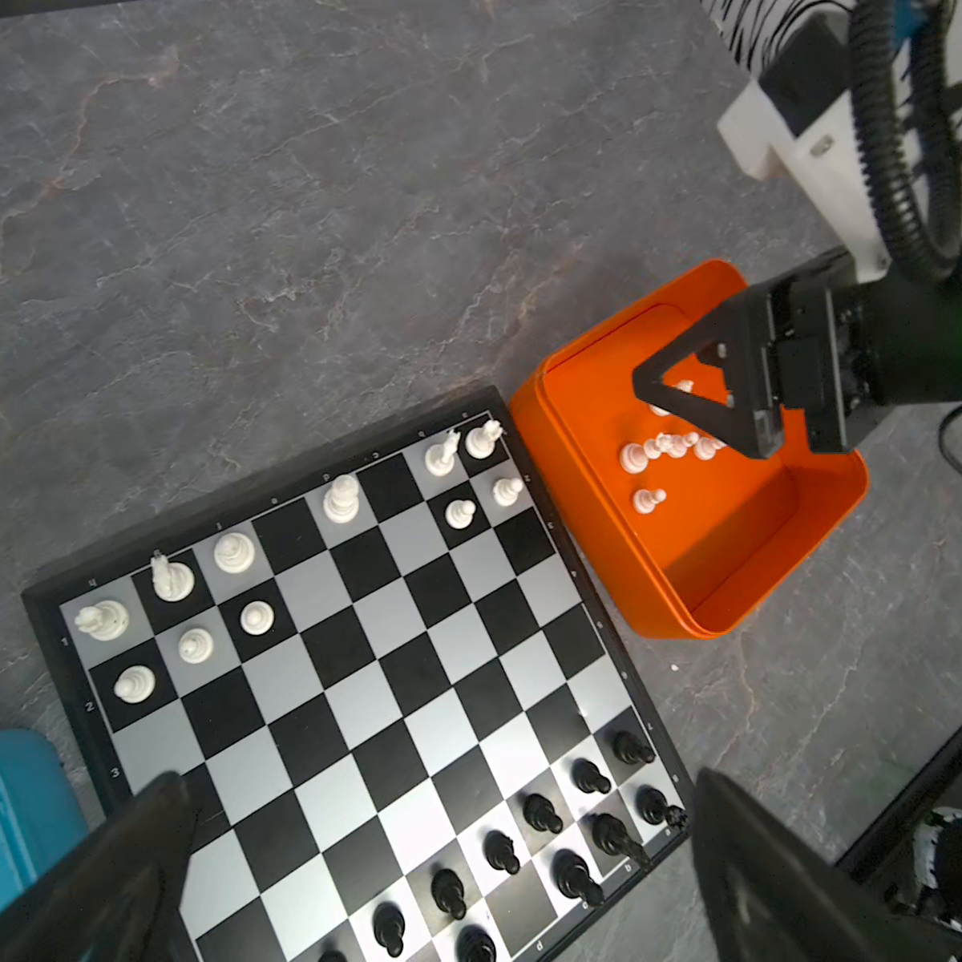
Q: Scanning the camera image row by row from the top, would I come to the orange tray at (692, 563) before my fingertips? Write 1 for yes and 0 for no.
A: 1
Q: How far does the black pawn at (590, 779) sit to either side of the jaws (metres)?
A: 0.085 right
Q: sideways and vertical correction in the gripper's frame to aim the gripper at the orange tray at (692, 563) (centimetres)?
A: 17.7 right, 12.4 down
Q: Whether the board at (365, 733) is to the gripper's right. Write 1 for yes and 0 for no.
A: 0
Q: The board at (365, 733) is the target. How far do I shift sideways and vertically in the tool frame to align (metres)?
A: 0.039 left, 0.149 down
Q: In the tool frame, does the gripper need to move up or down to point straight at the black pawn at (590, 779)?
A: down
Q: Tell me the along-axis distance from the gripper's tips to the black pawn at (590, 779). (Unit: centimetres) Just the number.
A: 14.0
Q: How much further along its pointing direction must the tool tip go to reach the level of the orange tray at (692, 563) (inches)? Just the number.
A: 9.9
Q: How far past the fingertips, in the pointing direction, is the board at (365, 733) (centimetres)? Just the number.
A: 14.1
